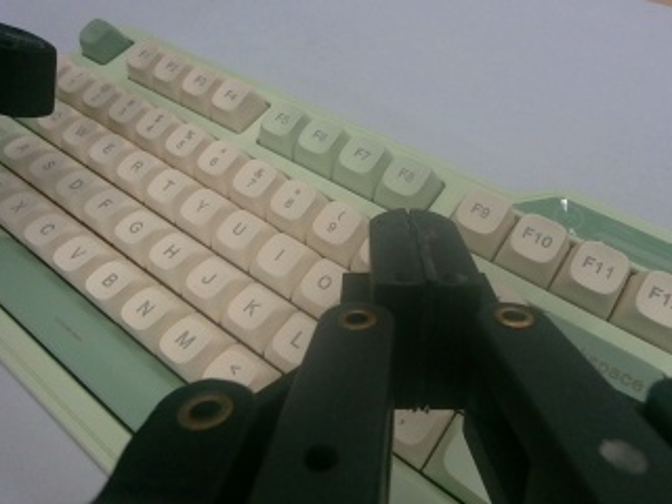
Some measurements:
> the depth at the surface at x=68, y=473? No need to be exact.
It's about 15 cm away.
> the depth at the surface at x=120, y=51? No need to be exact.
It's about 23 cm away.
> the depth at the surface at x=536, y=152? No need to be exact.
It's about 20 cm away.
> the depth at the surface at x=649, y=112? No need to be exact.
It's about 21 cm away.
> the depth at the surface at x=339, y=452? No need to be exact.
It's about 5 cm away.
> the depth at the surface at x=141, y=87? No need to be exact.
It's about 21 cm away.
